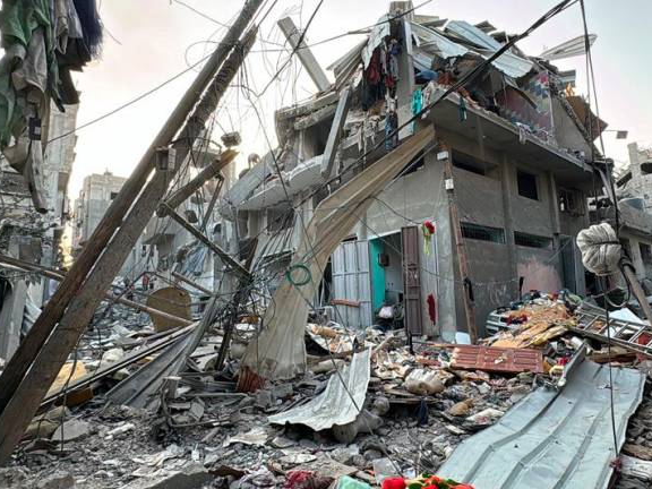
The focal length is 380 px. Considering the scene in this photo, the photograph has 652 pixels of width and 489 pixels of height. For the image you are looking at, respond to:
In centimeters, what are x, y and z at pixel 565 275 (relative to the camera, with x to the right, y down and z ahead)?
(853, 111, 1329)

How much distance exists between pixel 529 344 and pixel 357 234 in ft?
19.1

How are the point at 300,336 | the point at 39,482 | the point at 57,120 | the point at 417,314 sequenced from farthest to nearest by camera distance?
the point at 57,120, the point at 417,314, the point at 300,336, the point at 39,482

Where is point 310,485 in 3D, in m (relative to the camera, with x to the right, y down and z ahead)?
(-0.11, 1.83, 2.89)

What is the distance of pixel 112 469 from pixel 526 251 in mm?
12098

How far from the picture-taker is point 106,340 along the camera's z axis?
9821 millimetres

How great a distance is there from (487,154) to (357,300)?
605 cm

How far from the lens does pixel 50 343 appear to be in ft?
10.2

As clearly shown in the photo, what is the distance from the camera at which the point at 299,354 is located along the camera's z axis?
19.9 ft

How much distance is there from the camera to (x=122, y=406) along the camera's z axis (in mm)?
4953

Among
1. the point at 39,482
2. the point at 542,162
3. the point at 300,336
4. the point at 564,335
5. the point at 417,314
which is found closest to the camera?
the point at 39,482

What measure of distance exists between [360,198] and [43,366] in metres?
4.61

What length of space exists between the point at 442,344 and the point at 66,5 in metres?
8.45

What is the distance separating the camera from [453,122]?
33.2 ft

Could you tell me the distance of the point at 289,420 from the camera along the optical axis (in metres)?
4.12

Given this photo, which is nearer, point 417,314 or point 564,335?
point 564,335

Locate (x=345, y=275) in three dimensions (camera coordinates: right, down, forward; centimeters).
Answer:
(63, 98, 1189)

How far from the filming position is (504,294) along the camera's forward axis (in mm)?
10806

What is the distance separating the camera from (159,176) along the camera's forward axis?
3585 mm

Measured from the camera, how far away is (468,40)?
10.4 m

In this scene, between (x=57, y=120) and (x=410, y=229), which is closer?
(x=410, y=229)

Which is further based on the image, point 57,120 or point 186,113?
point 57,120

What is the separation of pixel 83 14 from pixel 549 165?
13761 mm
